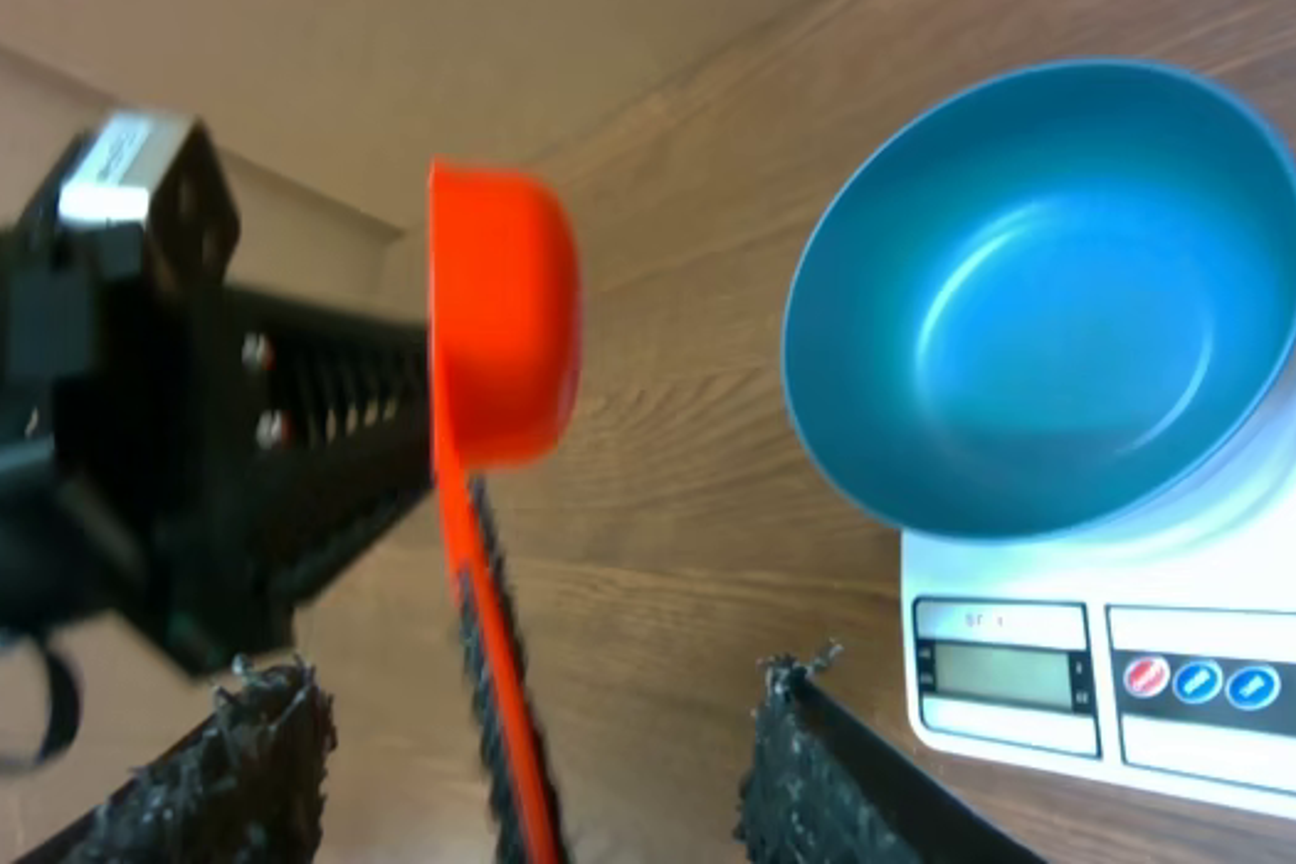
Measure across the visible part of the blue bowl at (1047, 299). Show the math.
Physical size ≈ 15.6 cm
Opposite edges: (948, 100), (1146, 497)
Size in the image = √((1146 - 948)² + (497 - 100)²) = 444 px
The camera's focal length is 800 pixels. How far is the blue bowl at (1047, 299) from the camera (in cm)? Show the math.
Depth = focal length × physical size / size in the image = 800 × 15.6 / 444 = 28.1 cm
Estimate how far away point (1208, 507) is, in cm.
26.0
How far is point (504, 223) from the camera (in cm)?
13.9
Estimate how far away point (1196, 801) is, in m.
0.273
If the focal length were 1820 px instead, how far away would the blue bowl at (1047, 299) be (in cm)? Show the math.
Depth = focal length × physical size / size in the image = 1820 × 15.6 / 444 = 63.9 cm
